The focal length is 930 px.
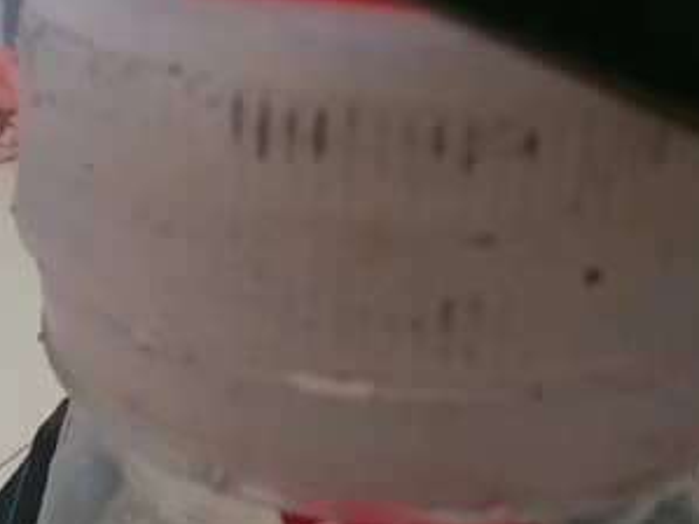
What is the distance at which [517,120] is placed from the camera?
0.182ft

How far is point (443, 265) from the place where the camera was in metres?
0.059

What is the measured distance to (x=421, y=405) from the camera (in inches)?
2.49

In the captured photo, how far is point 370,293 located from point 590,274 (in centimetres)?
1.4

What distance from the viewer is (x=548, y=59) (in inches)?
1.62

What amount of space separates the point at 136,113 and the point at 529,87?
0.024 metres

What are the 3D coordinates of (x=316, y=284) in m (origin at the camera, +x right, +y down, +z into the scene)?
(-0.002, 0.001, 0.060)

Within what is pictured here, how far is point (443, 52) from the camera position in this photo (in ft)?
0.179

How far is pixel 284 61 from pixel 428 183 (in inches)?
0.45

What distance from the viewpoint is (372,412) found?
0.063 meters

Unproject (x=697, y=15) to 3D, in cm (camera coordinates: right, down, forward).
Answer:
(1.7, -1.2, 4.7)

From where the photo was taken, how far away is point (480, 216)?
5.8cm

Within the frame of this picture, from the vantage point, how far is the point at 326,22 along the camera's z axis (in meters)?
0.056

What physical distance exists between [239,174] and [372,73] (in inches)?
0.40

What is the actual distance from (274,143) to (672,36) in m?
0.023

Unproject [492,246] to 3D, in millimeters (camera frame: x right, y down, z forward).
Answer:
(9, -1, 59)

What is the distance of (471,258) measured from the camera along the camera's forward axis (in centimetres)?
5.9
